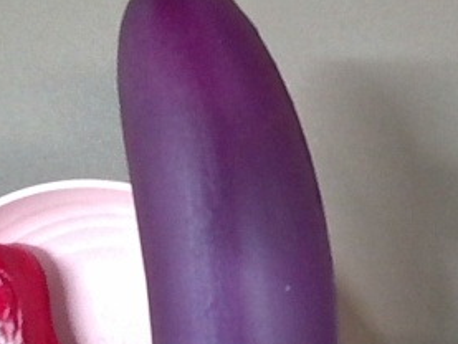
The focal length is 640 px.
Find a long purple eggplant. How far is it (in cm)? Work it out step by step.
Location: (229, 205)
Edges: (148, 295), (333, 281)
Apparent size = sqrt((333 - 148)^2 + (295 - 281)^2) = 186 px
Physical size ≈ 3.3 cm
Distance = focal length * physical size / apparent size = 640 * 3.3 / 186 = 11.4 cm
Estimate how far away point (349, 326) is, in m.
0.25
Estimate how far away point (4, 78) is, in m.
0.27
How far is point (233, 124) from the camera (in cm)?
10.8
